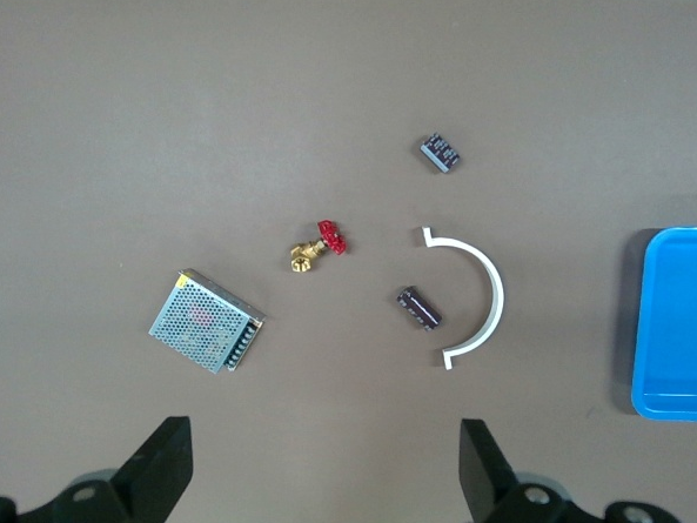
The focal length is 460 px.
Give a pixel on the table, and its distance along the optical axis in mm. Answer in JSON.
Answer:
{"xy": [324, 456], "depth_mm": 674}

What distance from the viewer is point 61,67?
2.042ft

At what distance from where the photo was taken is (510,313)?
63.2 centimetres

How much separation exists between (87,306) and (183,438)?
24.14 inches

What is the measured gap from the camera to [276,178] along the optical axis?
0.626m

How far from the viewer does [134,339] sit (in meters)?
0.666

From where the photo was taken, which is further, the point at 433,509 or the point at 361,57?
the point at 433,509

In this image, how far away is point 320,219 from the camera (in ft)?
2.066

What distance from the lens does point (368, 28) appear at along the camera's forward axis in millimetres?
596

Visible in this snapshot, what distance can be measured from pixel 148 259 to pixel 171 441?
22.37 inches

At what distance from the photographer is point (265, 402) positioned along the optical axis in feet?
2.191

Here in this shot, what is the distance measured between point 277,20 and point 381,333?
0.442 m

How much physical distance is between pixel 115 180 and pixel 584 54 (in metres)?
0.650

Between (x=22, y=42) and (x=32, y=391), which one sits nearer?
(x=22, y=42)

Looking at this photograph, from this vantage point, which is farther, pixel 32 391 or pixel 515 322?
pixel 32 391

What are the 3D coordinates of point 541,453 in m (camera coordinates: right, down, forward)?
(0.283, 0.282, 0.655)

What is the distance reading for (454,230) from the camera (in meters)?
0.622

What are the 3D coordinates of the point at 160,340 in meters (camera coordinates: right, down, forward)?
(-0.275, 0.115, 0.664)
